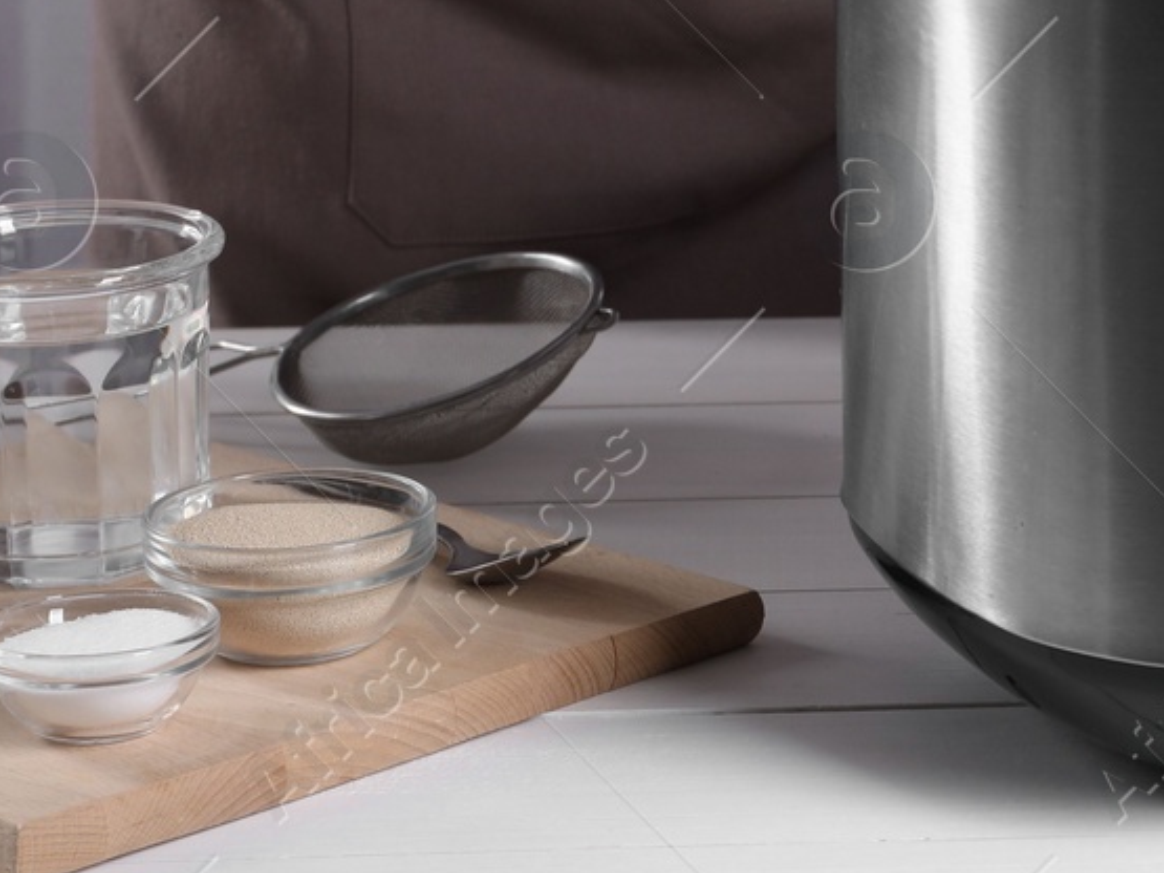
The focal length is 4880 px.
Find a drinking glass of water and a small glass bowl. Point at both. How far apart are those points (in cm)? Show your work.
Drinking glass of water: at (53, 380), depth ≈ 126.3 cm
Small glass bowl: at (294, 559), depth ≈ 121.1 cm
Offset in the image plane ≈ 8.2 cm
Depth offset = 126.3 - 121.1 = 5.2 cm
Distance = √(offset in the image plane² + depth offset²) = √(8.2² + 5.2²) = 9.7 cm
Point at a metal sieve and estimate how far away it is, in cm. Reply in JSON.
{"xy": [435, 357], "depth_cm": 139.1}
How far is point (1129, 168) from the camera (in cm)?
111.5
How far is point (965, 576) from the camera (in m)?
1.166
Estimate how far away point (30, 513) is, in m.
1.270
